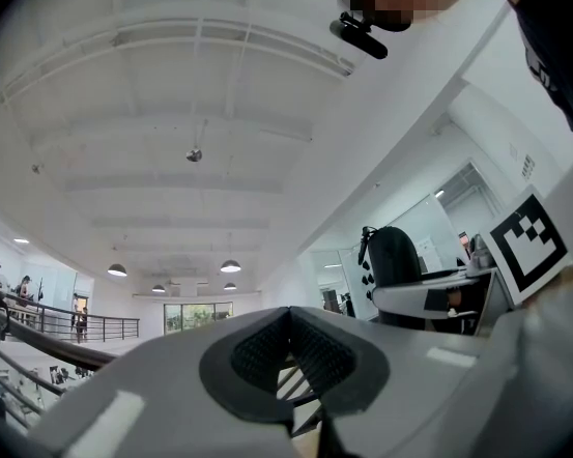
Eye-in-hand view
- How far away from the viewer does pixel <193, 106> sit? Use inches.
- 67.6 inches.
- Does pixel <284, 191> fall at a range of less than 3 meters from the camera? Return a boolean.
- False
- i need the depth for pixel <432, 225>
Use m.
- 2.329 meters.
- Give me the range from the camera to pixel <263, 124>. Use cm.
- 226.3 centimeters.
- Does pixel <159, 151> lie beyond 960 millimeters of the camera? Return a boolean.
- True
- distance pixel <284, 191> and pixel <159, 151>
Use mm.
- 2773 millimeters.
